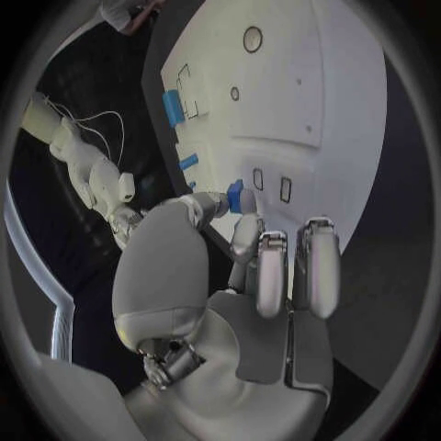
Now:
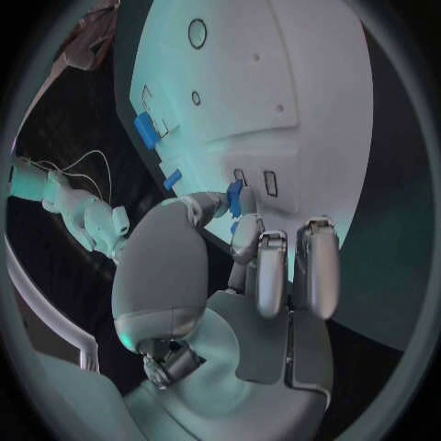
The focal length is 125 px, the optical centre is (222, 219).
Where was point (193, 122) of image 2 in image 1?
[225, 114]
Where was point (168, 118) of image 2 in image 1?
[200, 103]
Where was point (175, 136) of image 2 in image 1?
[201, 121]
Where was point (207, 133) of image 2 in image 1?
[236, 128]
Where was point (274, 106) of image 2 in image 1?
[304, 125]
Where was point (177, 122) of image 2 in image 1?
[208, 109]
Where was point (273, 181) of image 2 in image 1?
[288, 188]
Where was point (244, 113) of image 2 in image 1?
[277, 122]
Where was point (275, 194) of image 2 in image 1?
[287, 200]
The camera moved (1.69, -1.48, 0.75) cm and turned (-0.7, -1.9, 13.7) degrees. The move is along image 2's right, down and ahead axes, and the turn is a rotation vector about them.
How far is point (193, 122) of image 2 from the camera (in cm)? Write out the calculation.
Same point in image 1: (225, 114)
Lens distortion: too large to triangulate
Estimated depth: about 13.1 cm
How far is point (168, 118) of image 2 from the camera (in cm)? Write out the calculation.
Same point in image 1: (200, 103)
Lens distortion: too large to triangulate
Estimated depth: about 14.5 cm
